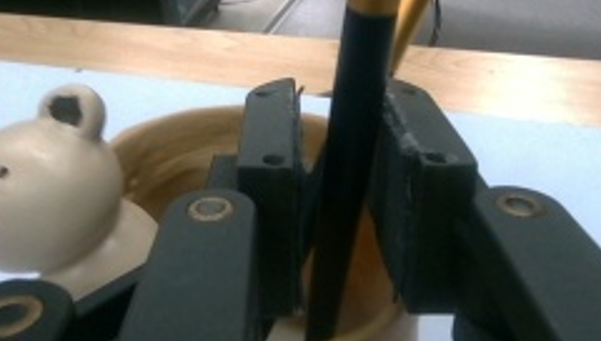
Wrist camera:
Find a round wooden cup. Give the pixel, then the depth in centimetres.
(179, 154), 13.4 centimetres
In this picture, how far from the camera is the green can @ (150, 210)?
I don't see the green can anywhere in the frame.
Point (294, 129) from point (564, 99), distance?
Approx. 25.5 centimetres.
